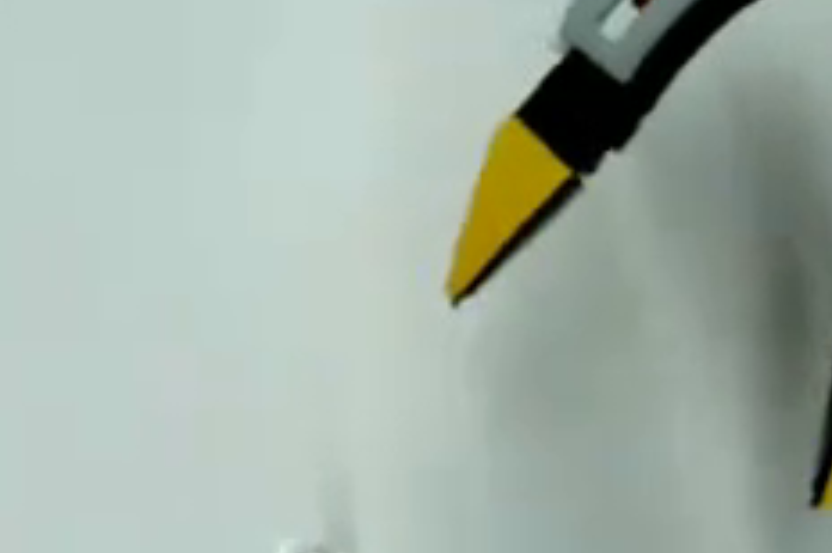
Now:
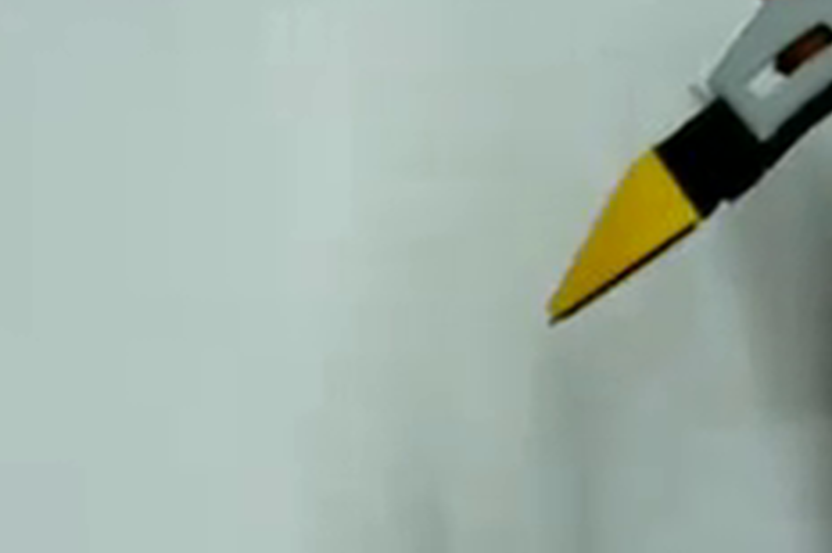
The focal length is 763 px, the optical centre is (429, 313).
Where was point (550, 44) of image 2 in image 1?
[481, 7]
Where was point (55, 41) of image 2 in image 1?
[25, 45]
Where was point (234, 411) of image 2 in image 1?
[177, 367]
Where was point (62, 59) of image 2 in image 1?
[31, 60]
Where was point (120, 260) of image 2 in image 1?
[79, 238]
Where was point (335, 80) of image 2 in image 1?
[274, 59]
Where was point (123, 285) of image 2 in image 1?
[82, 260]
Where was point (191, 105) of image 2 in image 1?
[144, 93]
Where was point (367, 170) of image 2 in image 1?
[301, 139]
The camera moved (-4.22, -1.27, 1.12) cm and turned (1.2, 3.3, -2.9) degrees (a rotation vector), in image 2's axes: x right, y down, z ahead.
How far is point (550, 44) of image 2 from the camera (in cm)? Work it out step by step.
Match in image 1: (481, 7)
Lens distortion: too large to triangulate
Estimated depth ≈ 32.3 cm
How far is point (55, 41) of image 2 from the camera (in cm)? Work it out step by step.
Match in image 1: (25, 45)
Lens distortion: too large to triangulate
Estimated depth ≈ 31.9 cm
